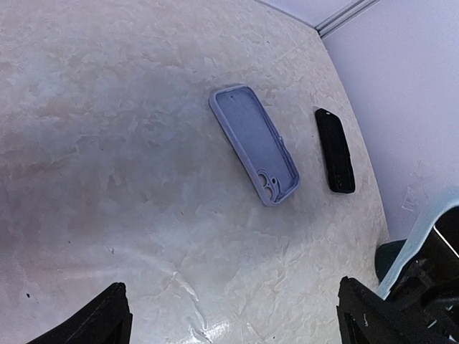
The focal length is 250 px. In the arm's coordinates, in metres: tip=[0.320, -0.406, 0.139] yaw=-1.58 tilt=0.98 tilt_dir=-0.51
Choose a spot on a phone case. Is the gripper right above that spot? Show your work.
Phone case: at (254, 145)
Going straight down, the gripper lands at: (143, 278)
Error right in the image ≈ 0.123 m
Error up in the image ≈ 0.152 m
Image right, in the arm's axes = (cos(yaw), sin(yaw)) = (cos(-1.58), sin(-1.58)) = (-0.009, -1.000)
Image up, in the arm's axes = (-sin(yaw), cos(yaw)) = (1.000, -0.009)
Move = error right * image right + error up * image up = 0.123 * (-0.009, -1.000) + 0.152 * (1.000, -0.009) = (0.151, -0.124) m
Target = tip + move = (0.320, -0.406) + (0.151, -0.124) = (0.471, -0.530) m
Length of the move = sqrt(0.151^2 + (-0.124)^2) = 0.195 m
Lined up (within 0.02 m)? 0.195 >= 0.02, so no
